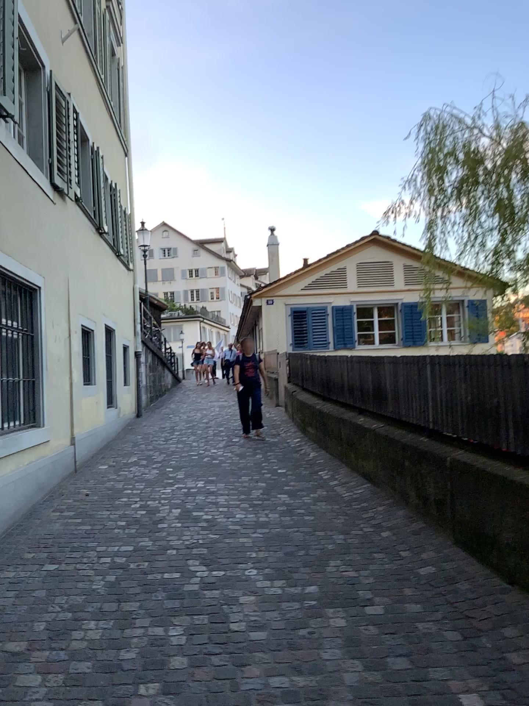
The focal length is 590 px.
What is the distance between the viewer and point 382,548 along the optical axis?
4074 millimetres

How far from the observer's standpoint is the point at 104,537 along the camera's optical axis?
168 inches

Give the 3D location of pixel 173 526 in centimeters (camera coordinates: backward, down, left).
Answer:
(-456, 141, 70)

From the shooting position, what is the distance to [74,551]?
3990mm

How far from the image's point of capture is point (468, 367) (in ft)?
12.9

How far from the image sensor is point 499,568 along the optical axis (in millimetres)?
3400

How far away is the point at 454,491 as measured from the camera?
403 cm

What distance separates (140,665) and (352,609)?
1.15 metres

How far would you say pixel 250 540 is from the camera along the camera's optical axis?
14.0 feet

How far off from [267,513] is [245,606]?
5.89ft

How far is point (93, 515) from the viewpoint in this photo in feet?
15.7

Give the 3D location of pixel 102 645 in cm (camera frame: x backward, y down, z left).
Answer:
(-279, 142, 77)

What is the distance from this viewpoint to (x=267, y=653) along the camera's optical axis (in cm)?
271

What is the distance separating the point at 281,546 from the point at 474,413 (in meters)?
1.62

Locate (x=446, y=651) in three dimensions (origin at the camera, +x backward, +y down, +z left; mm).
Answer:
(-2725, 1418, -850)
